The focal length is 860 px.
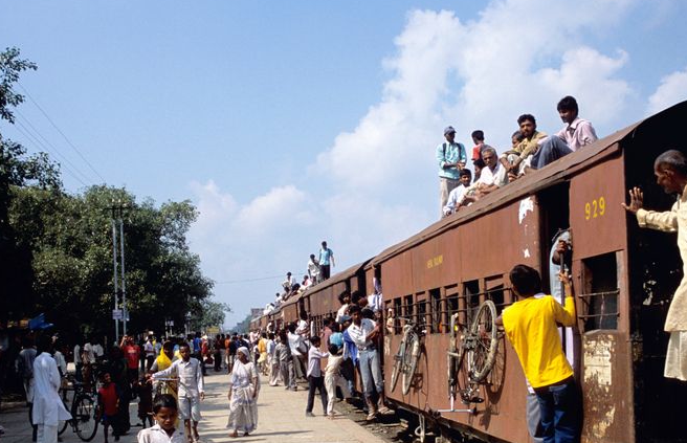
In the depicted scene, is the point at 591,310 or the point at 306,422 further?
the point at 306,422

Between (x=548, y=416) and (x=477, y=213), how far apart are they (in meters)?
2.78

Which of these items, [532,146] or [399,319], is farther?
[399,319]

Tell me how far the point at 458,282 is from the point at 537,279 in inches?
115

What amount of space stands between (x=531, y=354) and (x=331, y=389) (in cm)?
1137

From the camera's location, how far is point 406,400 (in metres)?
12.4

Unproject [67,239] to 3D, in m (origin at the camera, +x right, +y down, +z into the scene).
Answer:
(-15.07, 0.97, 46.25)

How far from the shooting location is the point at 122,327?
43.3m

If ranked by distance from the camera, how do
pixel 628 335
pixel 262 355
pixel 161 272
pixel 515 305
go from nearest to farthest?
pixel 628 335, pixel 515 305, pixel 262 355, pixel 161 272

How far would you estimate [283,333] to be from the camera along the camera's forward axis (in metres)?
27.0

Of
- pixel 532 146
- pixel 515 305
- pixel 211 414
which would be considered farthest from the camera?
pixel 211 414

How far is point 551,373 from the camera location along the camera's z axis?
6.03 m

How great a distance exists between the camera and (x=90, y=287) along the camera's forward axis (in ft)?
143

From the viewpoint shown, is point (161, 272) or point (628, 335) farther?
point (161, 272)

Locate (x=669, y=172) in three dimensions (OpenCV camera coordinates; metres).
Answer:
(1.86, -0.28, 4.97)

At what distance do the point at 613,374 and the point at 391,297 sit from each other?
8.77 metres

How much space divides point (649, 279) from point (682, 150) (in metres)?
0.83

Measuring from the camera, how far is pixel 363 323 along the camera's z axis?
14934 millimetres

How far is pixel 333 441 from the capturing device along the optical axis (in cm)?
1332

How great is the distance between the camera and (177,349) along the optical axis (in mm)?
13498

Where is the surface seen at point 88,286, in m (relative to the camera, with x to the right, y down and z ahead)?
(-13.04, 3.32, 43.26)

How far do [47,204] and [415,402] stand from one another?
30373 mm

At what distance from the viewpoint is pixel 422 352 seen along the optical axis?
37.1 ft
